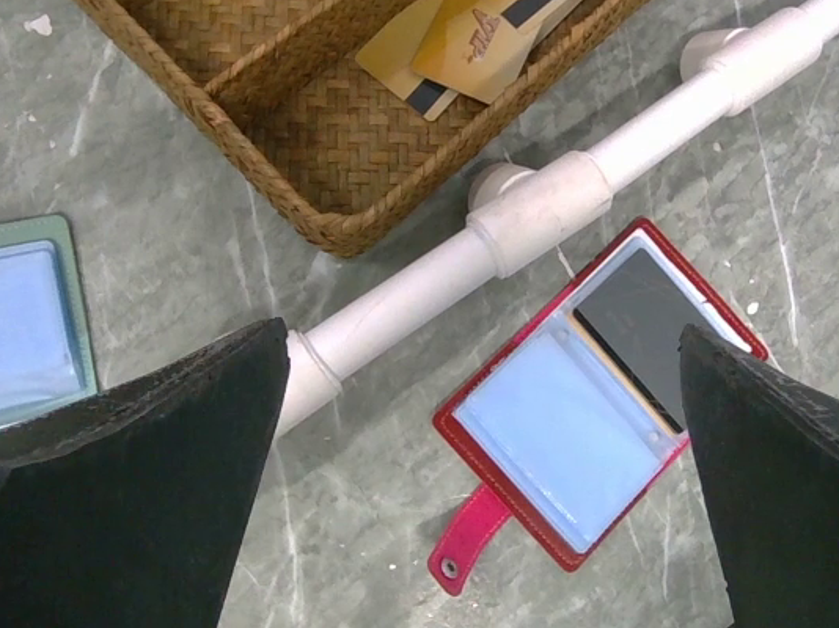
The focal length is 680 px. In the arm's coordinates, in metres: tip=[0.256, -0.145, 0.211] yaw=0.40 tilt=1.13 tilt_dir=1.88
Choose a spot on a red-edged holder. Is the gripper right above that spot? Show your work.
Red-edged holder: pixel (498, 500)
Spot straight below the gripper: (417, 379)
Offset right in the picture ≈ 0.043 m
Offset up in the picture ≈ -0.058 m
Picture right, in the arm's axes = (cos(yaw), sin(yaw)) = (cos(0.40), sin(0.40)) = (0.921, 0.389)
Picture up, in the arm's axes = (-sin(yaw), cos(yaw)) = (-0.389, 0.921)
Move = offset right * picture right + offset up * picture up = 0.043 * (0.921, 0.389) + (-0.058) * (-0.389, 0.921) = (0.062, -0.037) m
New position = tip + move = (0.256, -0.145) + (0.062, -0.037) = (0.318, -0.182) m
Length of the move = sqrt(0.062^2 + (-0.037)^2) = 0.072 m
Lined up (within 0.02 m)? 0.072 >= 0.02, so no
